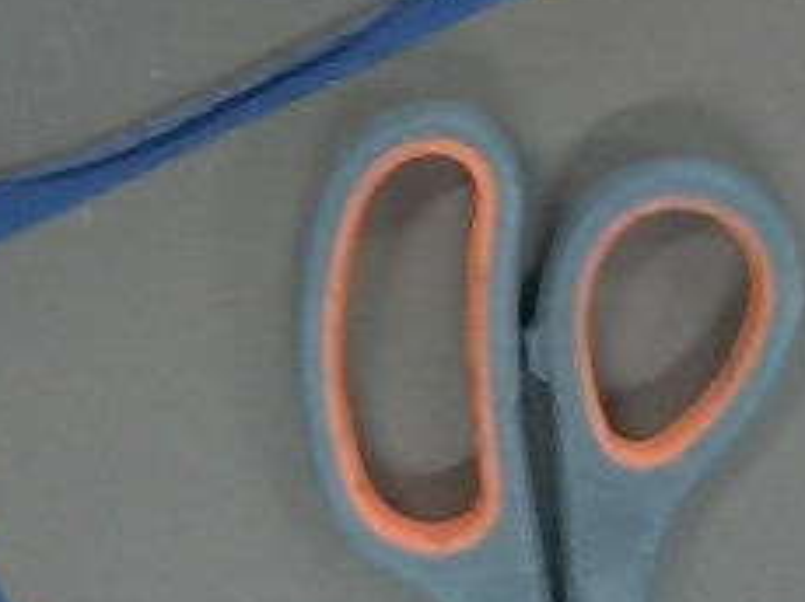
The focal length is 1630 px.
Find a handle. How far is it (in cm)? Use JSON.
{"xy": [474, 554], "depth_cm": 25.2}
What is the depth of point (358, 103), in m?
0.249
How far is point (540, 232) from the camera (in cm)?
25.4
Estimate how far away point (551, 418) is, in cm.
25.2
